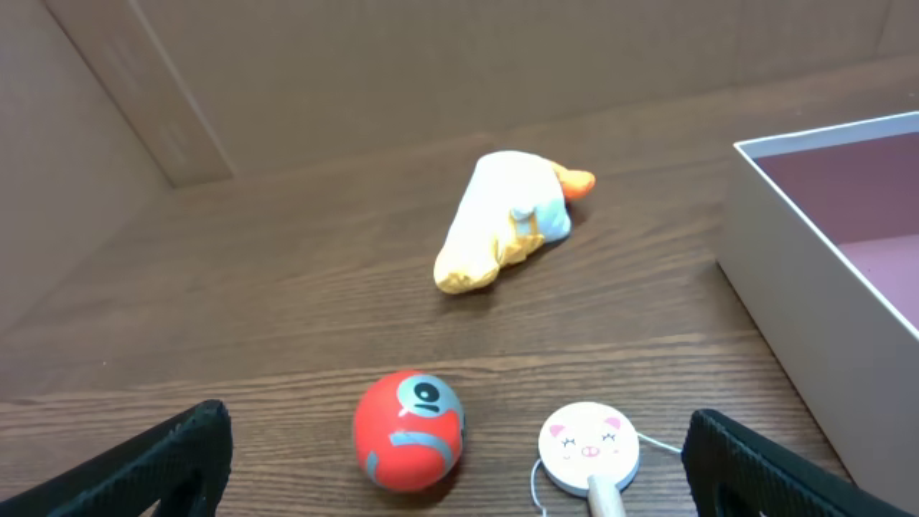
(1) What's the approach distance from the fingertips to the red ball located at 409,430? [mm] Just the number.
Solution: 91
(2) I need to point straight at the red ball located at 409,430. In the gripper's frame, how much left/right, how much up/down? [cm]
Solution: left: 2.4, down: 9.6
